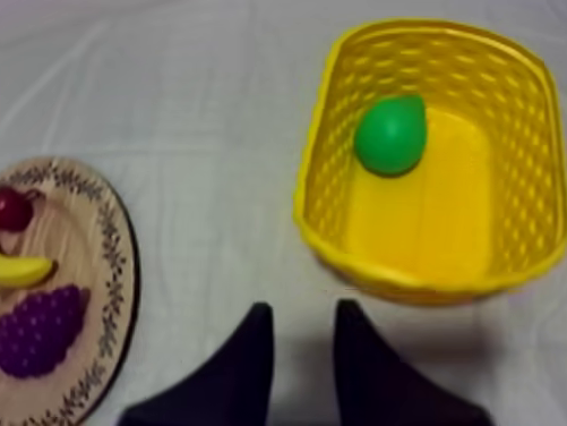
### Which is closer: point 426,290, point 504,374?
point 426,290

### Find the green toy pear. Give the pixel, then the depth in cm.
389,135, 35 cm

